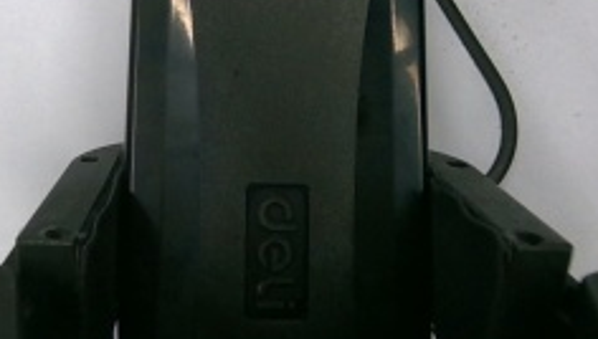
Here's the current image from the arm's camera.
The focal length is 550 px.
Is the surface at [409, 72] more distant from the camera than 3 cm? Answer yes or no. Yes.
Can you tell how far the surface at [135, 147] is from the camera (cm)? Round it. 8 cm.
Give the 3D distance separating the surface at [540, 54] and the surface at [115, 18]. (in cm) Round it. 10 cm.
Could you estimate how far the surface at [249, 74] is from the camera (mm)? 78 mm.
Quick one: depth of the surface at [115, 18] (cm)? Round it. 11 cm.
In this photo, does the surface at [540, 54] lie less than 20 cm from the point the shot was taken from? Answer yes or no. Yes.
